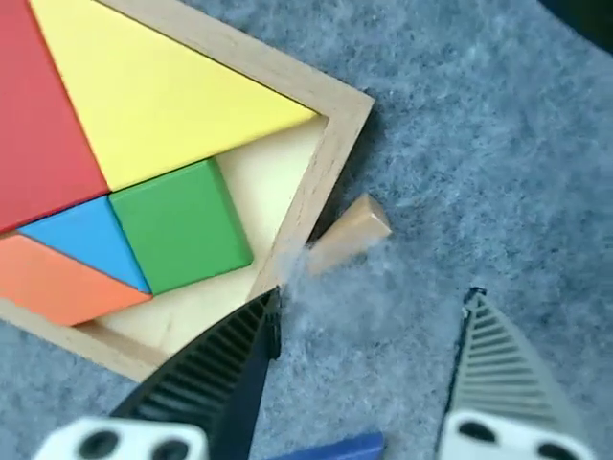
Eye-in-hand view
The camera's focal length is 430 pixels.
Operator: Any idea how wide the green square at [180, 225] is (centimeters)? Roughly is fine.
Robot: around 4 cm
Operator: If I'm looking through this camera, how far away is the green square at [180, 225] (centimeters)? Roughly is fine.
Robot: around 13 cm
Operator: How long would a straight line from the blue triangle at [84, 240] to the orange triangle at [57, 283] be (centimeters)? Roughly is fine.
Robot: around 2 cm
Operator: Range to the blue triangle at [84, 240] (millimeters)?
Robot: around 139 mm
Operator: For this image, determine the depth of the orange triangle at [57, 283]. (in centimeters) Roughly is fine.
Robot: around 14 cm
